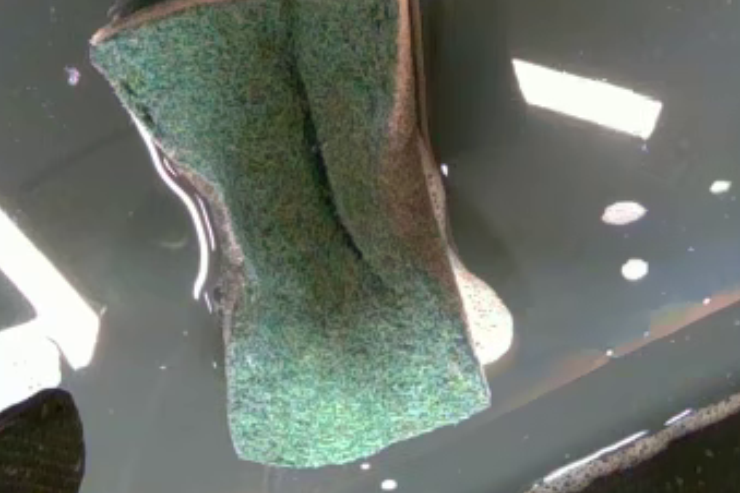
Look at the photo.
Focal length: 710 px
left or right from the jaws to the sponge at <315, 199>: left
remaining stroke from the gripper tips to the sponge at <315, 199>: 1.3 inches
